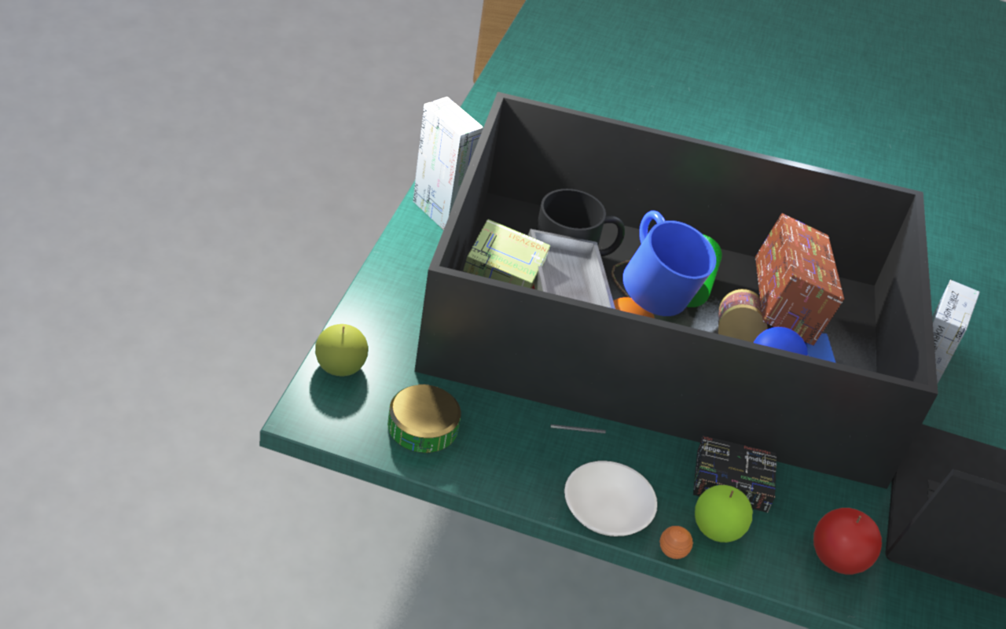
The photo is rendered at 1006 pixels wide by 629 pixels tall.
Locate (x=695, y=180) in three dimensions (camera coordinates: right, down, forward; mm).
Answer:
(271, -188, 1806)

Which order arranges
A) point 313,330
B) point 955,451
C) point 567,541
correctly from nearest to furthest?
point 567,541
point 955,451
point 313,330

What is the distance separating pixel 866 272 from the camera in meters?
1.850

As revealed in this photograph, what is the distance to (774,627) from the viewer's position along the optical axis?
2.263 metres

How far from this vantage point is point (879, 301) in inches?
71.29

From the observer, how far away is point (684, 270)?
1.656m

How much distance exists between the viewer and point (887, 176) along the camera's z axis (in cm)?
208.0

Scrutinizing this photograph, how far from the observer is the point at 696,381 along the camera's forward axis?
4.999 feet

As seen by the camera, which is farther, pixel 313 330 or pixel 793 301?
pixel 313 330

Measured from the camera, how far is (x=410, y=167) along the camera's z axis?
3093 mm

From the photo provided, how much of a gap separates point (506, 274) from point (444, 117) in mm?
262

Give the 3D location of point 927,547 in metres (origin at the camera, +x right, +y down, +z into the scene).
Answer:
(0.475, 0.261, 1.440)

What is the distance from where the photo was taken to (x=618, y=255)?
1.829 m

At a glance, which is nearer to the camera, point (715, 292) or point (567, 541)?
point (567, 541)

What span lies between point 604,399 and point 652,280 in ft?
0.519

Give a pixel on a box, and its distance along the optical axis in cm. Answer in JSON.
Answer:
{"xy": [506, 255], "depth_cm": 161.7}

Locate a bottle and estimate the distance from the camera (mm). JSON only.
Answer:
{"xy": [741, 316], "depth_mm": 1635}

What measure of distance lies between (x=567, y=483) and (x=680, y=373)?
0.190 meters

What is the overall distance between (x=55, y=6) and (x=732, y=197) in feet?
7.455
